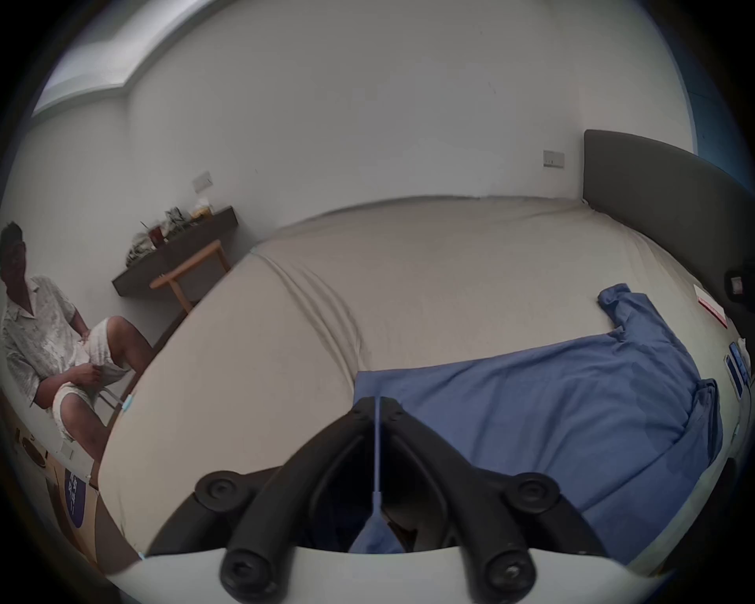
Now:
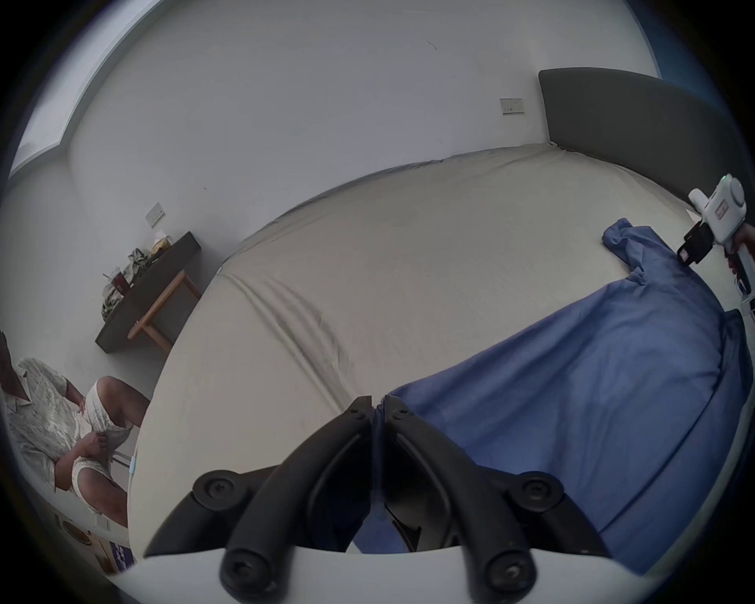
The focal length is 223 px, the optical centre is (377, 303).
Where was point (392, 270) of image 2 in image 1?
[415, 288]
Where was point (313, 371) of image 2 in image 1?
[336, 352]
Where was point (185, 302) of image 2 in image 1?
[212, 269]
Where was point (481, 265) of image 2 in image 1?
[488, 299]
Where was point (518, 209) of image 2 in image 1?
[532, 259]
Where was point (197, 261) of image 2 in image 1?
[232, 236]
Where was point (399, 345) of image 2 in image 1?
[410, 346]
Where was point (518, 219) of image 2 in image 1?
[529, 268]
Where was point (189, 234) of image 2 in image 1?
[230, 208]
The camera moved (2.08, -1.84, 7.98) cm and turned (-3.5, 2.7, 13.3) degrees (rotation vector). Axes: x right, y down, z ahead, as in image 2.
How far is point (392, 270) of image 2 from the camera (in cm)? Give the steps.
In image 1: (415, 288)
Lens distortion: small
With the camera's turn undone = (415, 288) rotated by (3.5, -2.7, -13.3) degrees = (399, 267)
Parallax in x = 399 − 392 = 7 px, too small to triangulate
Depth ≈ 39.5 cm
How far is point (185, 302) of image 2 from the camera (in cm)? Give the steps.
In image 1: (212, 269)
Lens distortion: too large to triangulate
Depth ≈ 93.9 cm
